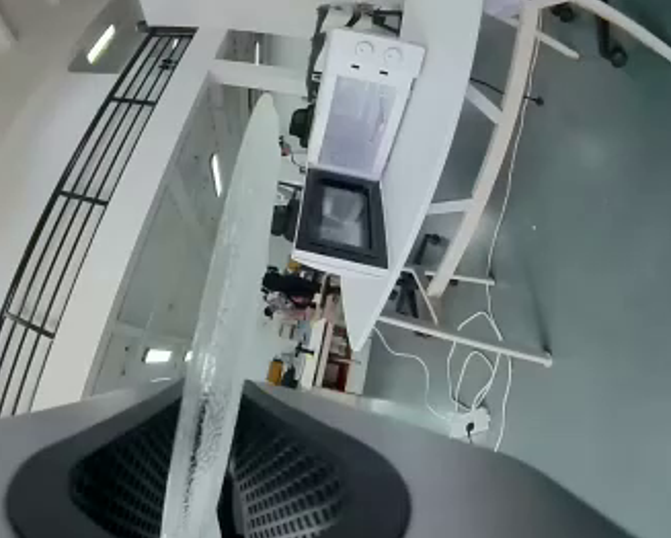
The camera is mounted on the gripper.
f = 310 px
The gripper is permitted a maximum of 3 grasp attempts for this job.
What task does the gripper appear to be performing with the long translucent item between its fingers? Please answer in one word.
Holding
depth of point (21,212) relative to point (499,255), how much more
0.65 m
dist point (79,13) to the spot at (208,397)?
5.89 m
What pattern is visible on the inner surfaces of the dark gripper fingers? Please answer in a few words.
A grid-like pattern
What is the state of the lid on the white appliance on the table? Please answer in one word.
Open
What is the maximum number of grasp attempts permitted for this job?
The maximum number of grasp attempts permitted is 3.
